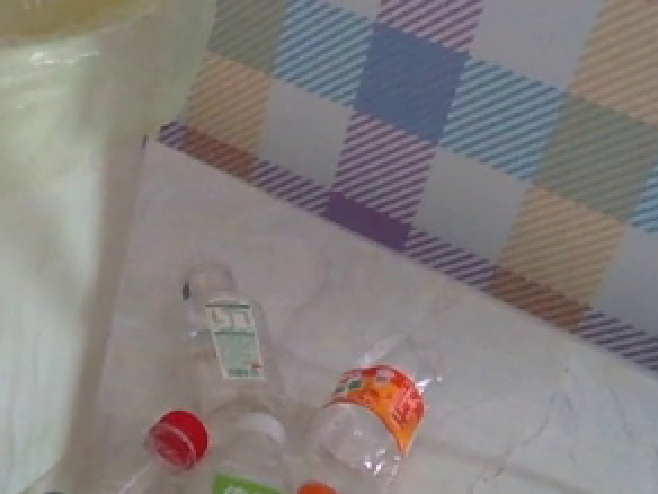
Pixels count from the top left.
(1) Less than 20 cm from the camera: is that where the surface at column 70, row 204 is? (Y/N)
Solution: N
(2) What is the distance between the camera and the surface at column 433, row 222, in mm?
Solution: 847 mm
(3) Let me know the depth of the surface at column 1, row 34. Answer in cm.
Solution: 48.2 cm
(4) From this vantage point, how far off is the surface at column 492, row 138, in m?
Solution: 0.787 m
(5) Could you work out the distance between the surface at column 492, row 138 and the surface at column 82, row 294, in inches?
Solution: 19.1 in
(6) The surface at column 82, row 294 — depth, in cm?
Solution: 39.1 cm
